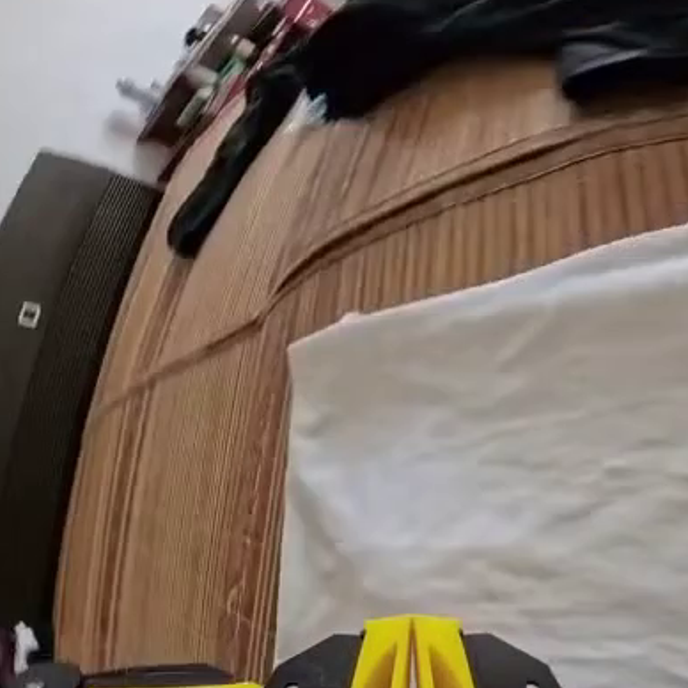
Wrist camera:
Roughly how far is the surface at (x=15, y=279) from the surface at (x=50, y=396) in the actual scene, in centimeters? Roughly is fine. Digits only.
46
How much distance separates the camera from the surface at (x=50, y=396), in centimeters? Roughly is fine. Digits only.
162
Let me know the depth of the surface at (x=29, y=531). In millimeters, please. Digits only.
1445
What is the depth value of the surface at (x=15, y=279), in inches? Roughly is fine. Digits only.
67
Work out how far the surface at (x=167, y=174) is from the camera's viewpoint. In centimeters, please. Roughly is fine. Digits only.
205
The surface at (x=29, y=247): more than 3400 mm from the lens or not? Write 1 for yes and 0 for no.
0
